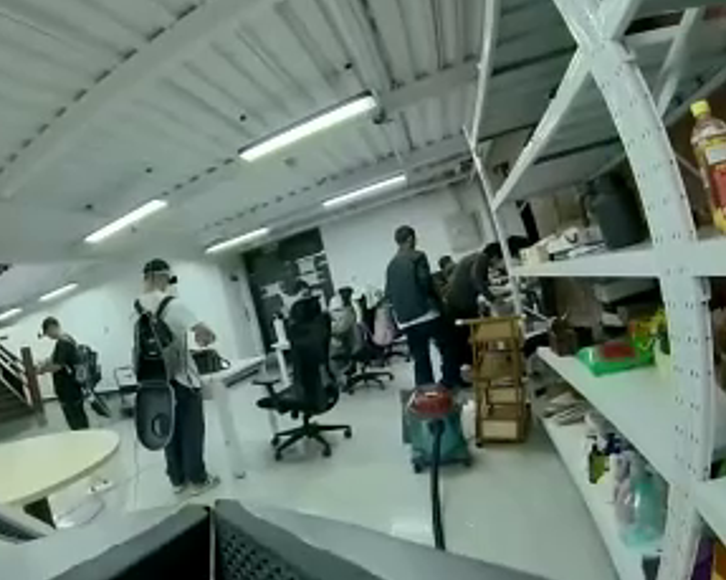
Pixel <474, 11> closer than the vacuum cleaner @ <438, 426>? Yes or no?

no

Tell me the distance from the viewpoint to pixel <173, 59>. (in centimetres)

approx. 191.0 centimetres

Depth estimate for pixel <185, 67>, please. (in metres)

approx. 2.304 metres

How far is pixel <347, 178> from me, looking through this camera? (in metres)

approx. 5.390 metres

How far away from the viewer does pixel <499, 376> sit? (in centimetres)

approx. 239.5 centimetres

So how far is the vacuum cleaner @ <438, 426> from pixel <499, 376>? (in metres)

approx. 0.494 metres

